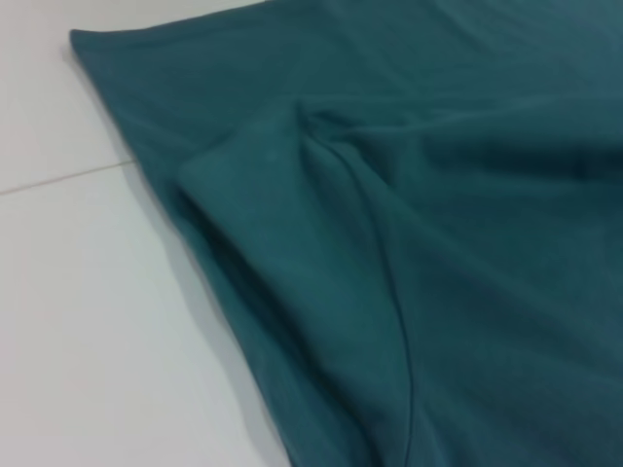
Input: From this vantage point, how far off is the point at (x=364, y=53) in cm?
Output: 41cm
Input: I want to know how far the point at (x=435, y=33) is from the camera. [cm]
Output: 43cm
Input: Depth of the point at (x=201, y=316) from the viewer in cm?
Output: 25cm
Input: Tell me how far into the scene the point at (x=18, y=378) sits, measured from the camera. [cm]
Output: 23cm
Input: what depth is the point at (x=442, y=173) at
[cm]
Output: 32cm
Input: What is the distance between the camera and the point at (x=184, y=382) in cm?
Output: 23cm
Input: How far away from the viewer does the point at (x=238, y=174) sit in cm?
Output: 32cm
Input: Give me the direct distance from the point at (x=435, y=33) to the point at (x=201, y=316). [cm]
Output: 29cm
